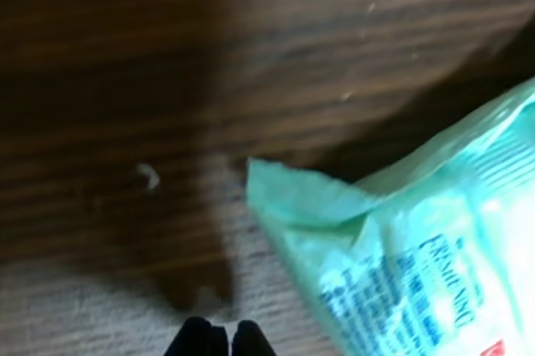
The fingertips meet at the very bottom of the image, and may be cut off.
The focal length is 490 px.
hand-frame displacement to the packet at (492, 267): 43 mm to the right, then 26 mm up, then 9 mm back
